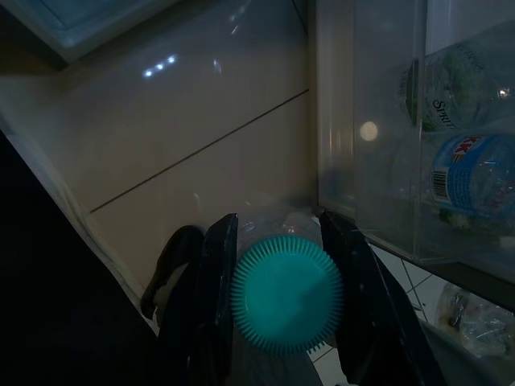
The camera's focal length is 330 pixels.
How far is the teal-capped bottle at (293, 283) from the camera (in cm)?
8.0
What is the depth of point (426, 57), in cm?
28.5
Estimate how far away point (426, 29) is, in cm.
29.0
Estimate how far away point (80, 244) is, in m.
0.642
